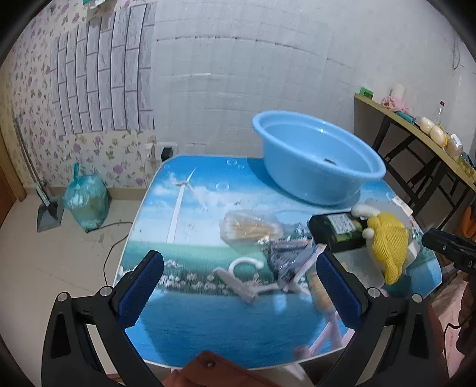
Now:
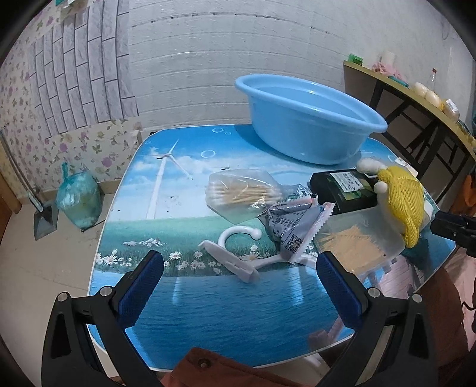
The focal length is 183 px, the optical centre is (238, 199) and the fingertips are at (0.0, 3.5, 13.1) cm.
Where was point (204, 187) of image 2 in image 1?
[218, 220]
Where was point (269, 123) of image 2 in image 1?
[278, 165]
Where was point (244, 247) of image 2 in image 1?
[249, 274]
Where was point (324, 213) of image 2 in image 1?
[315, 254]
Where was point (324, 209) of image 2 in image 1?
[316, 251]
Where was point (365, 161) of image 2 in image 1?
[359, 207]
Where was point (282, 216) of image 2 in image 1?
[281, 254]
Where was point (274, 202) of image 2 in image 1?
[276, 239]
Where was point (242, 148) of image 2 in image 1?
[252, 183]
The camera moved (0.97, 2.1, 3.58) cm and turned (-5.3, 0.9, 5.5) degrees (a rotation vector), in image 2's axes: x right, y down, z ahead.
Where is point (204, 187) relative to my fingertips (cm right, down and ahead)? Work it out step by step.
In image 1: (218, 220)
Lens distortion: small
With the camera's turn undone = (218, 220) rotated by (5.3, -0.9, -5.5) degrees = (217, 205)
Disparity in y = 205 - 187 = 18 px
Pixels from centre = 205 - 199 = 6 px
Depth = (focal length × move down - pixels from centre × move ahead) / disparity = (183 × 2.1 - 6 × 3.58) / 18 = (384.3 - 21.48) / 18 = 362.82 / 18 = 20.2 cm
Right of the camera ≈ -3.9 cm
Down from the camera ≈ -1.3 cm
From the fingertips = (right, down, depth) - fingertips = (-3.9, -1.3, 20.2) - (0.0, 3.5, 13.1) = (-3.9, -4.8, 7.1) cm
Would closing now pinch that exact spot? no
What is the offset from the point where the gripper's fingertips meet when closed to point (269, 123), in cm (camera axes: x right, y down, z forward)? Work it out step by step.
In image 1: (278, 165)
Lens distortion: too large to triangulate
Estimated depth ≈ 22.8 cm
Right of the camera ≈ 4.2 cm
Down from the camera ≈ -10.1 cm
From the fingertips = (right, down, depth) - fingertips = (4.2, -10.1, 22.8) - (0.0, 3.5, 13.1) = (4.2, -13.6, 9.7) cm
Would closing now pinch that exact spot? no
